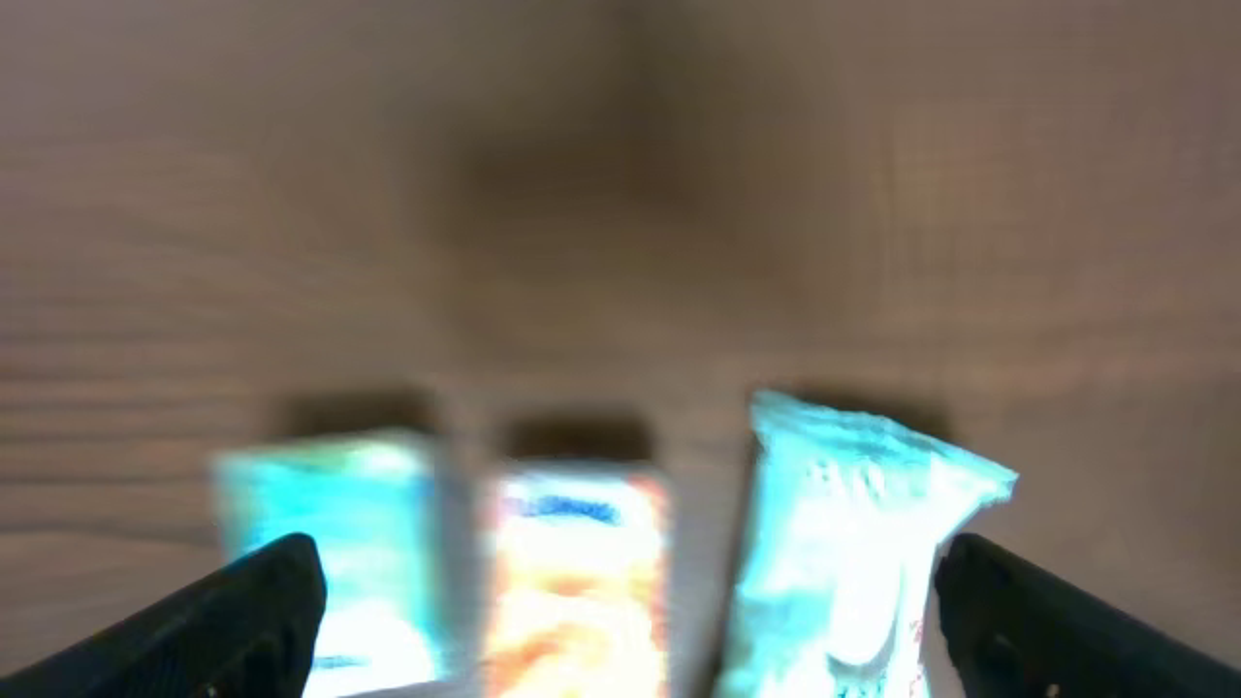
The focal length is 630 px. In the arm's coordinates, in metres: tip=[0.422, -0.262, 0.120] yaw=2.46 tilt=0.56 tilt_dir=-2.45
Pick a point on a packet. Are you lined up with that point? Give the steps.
Packet: at (867, 491)
Going straight down, the gripper lands at: (583, 492)
Gap right in the image ~ 0.087 m
Gap up in the image ~ 0.000 m
Image right, in the arm's axes = (cos(yaw), sin(yaw)) = (cos(2.46), sin(2.46)) = (-0.777, 0.630)
Image up, in the arm's axes = (-sin(yaw), cos(yaw)) = (-0.630, -0.777)
Move = gap right * image right + gap up * image up = 0.087 * (-0.777, 0.630) + 0.000 * (-0.630, -0.777) = (-0.068, 0.055) m
Goal = tip + move = (0.422, -0.262) + (-0.068, 0.055) = (0.354, -0.207) m
Length of the move = sqrt((-0.068)**2 + 0.055**2) = 0.087 m
Lined up (within 0.02 m)? 0.087 >= 0.02, so no
